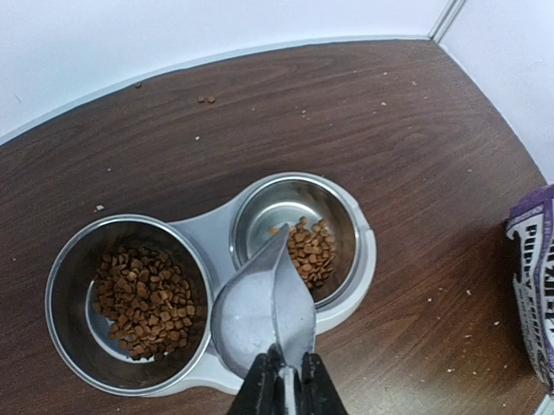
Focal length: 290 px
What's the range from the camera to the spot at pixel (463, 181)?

Maybe 38.1 cm.

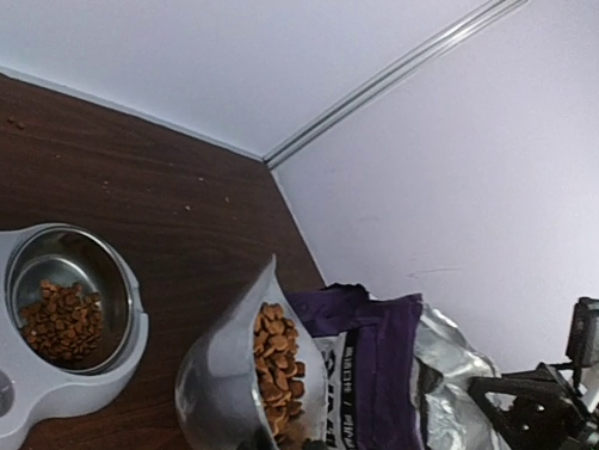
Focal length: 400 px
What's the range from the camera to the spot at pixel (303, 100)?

Maybe 79.5 cm.

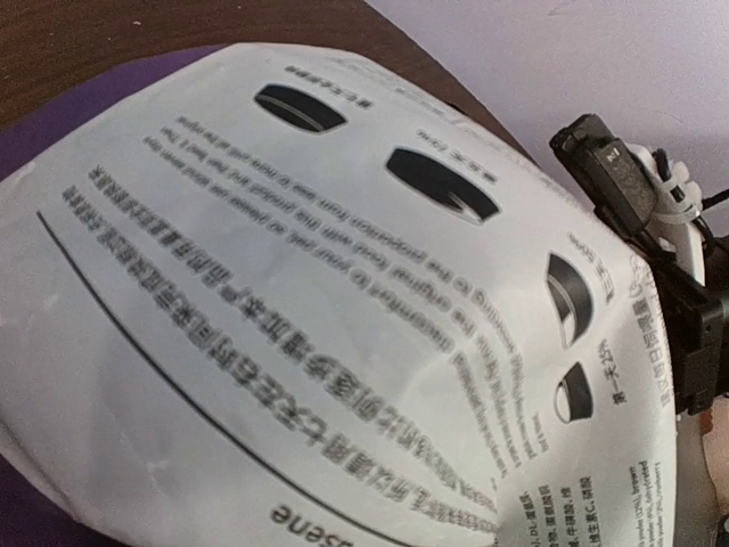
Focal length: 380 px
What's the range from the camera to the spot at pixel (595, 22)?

Maybe 34.8 cm.

